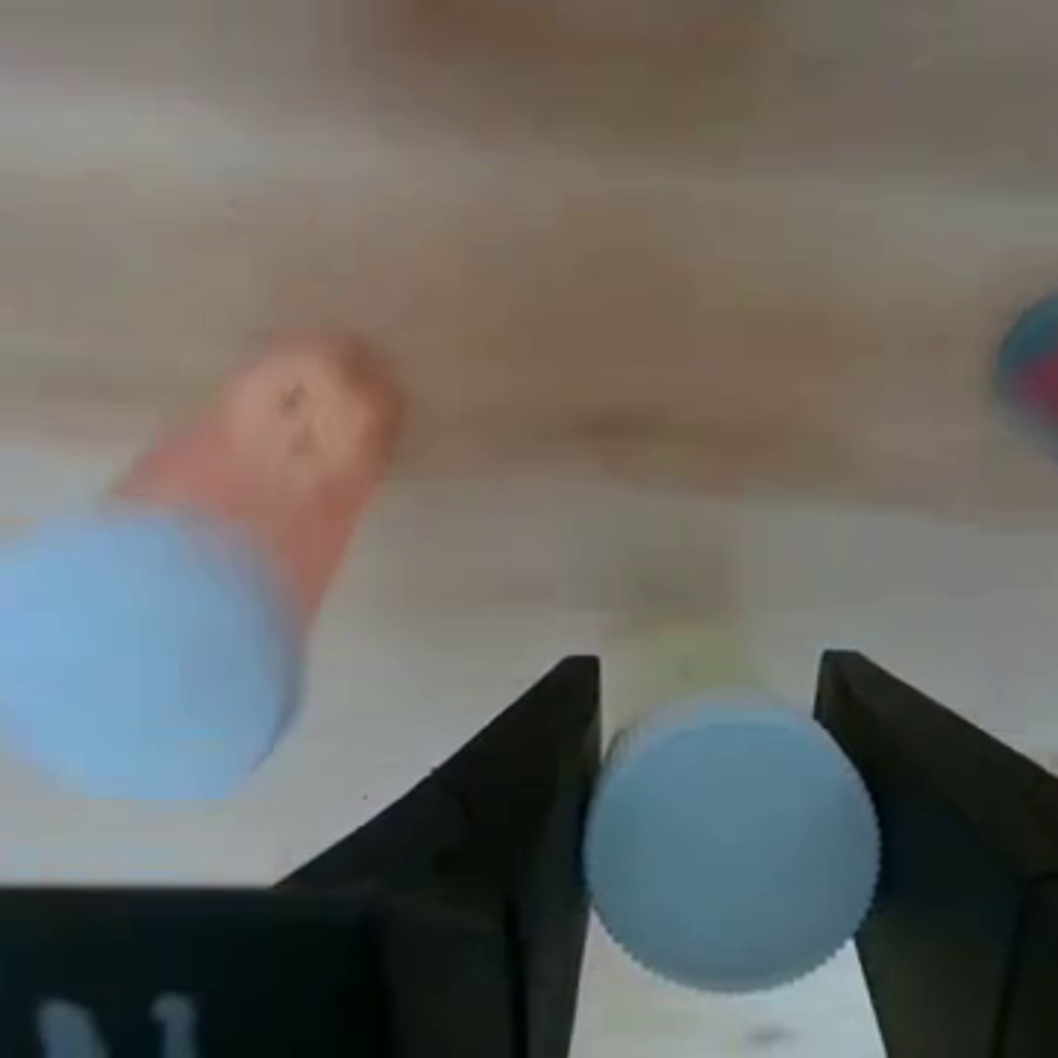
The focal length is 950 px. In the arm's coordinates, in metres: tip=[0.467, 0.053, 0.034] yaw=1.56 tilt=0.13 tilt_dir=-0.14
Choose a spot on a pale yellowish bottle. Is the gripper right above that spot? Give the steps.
Pale yellowish bottle: at (733, 839)
Spot straight below the gripper: (698, 697)
Gap right in the image ≈ 0.001 m
Gap up in the image ≈ 0.008 m (as if seen from straight overhead; perspective puts the point's pixel below the landing spot)
Image right, in the arm's axes = (cos(yaw), sin(yaw)) = (cos(1.56), sin(1.56)) = (0.011, 1.000)
Image up, in the arm's axes = (-sin(yaw), cos(yaw)) = (-1.000, 0.011)
Move = gap right * image right + gap up * image up = 0.001 * (0.011, 1.000) + 0.008 * (-1.000, 0.011) = (-0.008, 0.001) m
Goal = tip + move = (0.467, 0.053) + (-0.008, 0.001) = (0.459, 0.054) m
Distance to move = sqrt((-0.008)^2 + 0.001^2) = 0.008 m
Lined up (within 0.02 m)? 0.008 < 0.02, so yes
